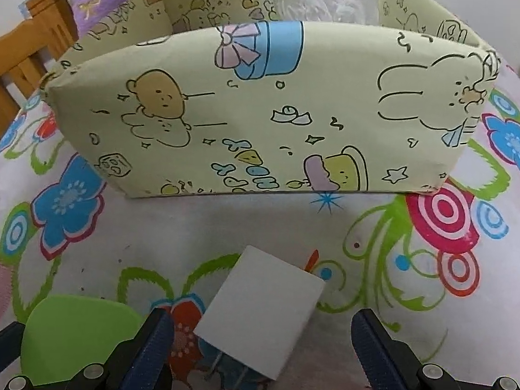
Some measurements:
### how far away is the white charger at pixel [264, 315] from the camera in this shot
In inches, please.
Approximately 4.3in

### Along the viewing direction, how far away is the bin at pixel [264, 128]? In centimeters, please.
Approximately 11.0cm

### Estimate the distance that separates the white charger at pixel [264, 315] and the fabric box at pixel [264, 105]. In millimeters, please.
Approximately 80mm

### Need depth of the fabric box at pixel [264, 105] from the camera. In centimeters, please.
Approximately 9.9cm

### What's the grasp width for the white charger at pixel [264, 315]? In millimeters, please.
Approximately 38mm

